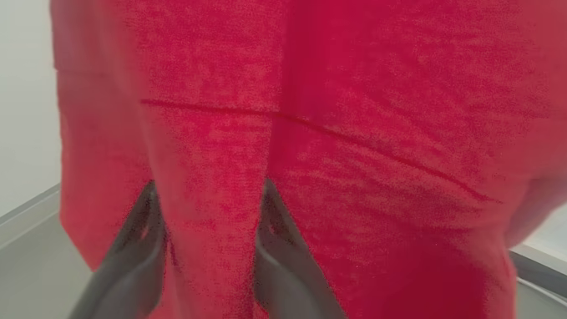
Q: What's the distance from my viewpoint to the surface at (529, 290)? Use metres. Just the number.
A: 0.760
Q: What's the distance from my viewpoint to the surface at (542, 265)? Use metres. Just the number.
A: 0.730
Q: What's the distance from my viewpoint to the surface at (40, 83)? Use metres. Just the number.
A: 0.654
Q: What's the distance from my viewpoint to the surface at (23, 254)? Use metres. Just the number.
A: 0.756
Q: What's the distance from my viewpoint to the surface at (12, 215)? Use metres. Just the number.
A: 0.698
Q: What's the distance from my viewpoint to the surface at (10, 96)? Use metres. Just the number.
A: 0.617
